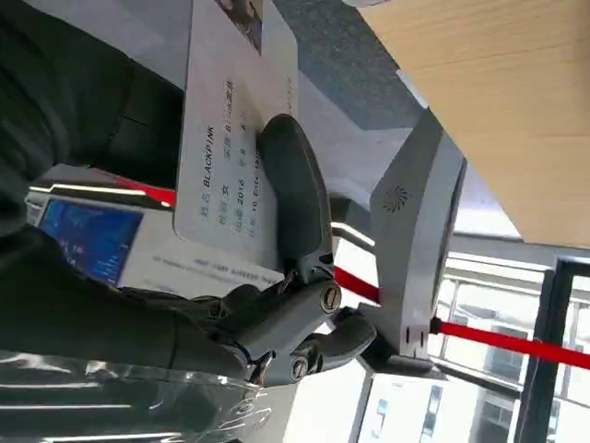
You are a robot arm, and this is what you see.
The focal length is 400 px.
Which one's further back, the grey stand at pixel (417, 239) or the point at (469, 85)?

The grey stand at pixel (417, 239) is deeper.

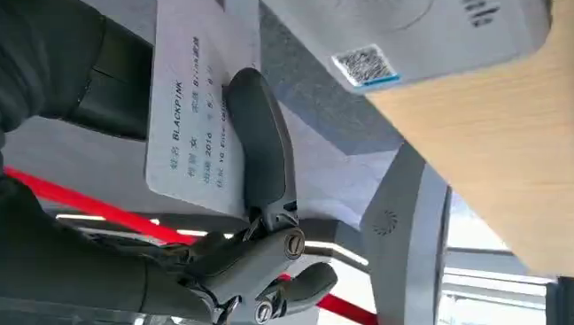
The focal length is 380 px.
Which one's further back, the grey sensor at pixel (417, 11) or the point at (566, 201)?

The point at (566, 201) is deeper.

